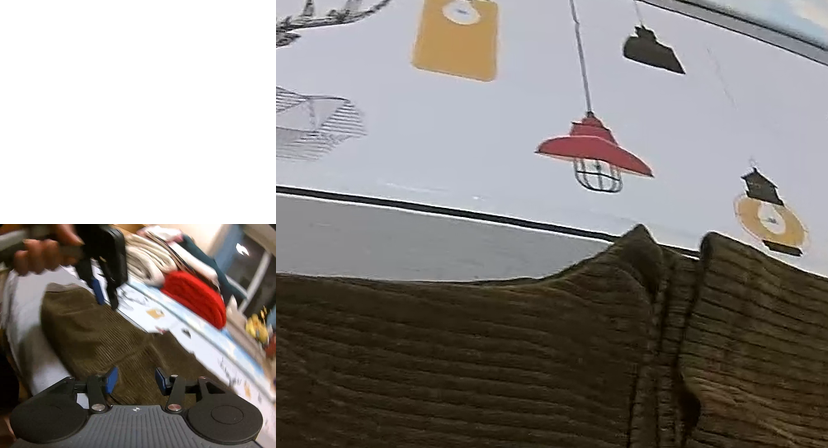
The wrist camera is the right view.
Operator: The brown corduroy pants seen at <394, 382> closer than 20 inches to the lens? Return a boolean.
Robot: True
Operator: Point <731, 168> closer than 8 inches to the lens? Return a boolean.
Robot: False
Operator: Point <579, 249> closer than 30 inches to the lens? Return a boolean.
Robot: True
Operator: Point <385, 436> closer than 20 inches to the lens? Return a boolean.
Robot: True
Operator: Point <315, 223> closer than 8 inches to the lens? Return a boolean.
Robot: False
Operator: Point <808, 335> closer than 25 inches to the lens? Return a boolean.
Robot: True
